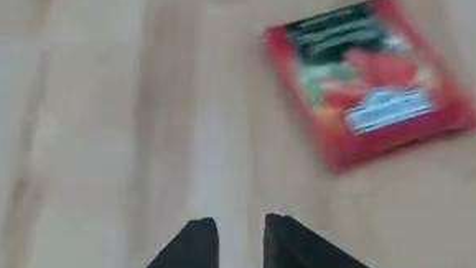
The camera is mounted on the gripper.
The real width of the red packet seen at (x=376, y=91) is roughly 2.5 in.
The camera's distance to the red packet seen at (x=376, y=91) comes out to 8.5 in.
